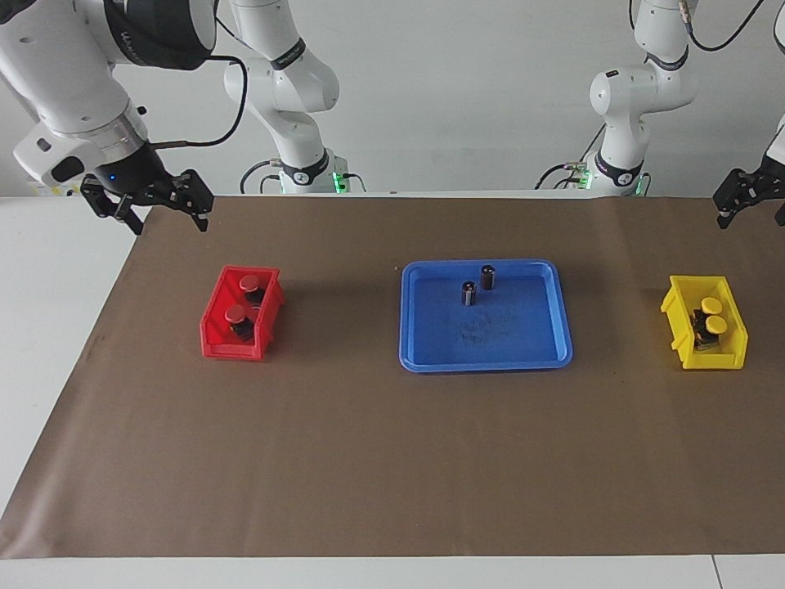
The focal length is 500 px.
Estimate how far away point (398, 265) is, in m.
1.113
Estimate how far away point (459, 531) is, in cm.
80.4
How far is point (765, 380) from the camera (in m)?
0.969
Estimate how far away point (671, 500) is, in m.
0.837
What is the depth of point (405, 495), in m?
0.836
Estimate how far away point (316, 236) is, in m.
1.167
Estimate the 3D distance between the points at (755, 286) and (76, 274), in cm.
147.8
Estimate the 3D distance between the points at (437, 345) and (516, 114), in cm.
110.8
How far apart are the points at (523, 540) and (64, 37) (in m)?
0.851
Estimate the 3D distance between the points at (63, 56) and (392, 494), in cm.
71.3
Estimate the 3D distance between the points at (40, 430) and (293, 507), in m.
0.480
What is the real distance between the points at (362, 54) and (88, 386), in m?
1.199
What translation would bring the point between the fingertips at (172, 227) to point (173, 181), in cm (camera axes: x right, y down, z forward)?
4.9, -5.0, -8.1
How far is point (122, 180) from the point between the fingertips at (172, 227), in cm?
14.2
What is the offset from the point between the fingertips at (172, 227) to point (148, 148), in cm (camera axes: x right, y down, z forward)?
4.2, -8.1, -12.3
